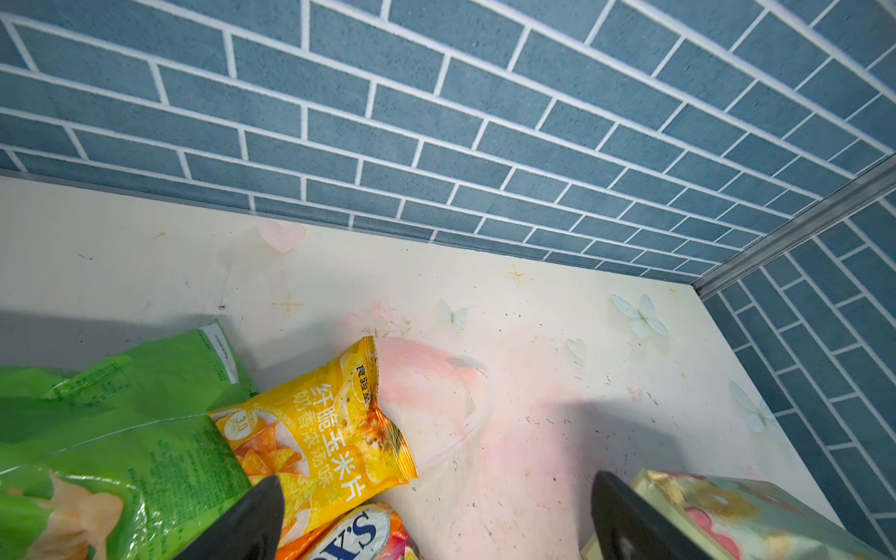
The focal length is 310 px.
end effector lateral offset to the yellow-orange packet at column 329, row 426 (cm)	left: 7.8
the green packet at column 145, row 412 separation from fingertips (cm)	20.2
end effector advance needed to reach the yellow-orange packet at column 329, row 426 (cm)	11.3
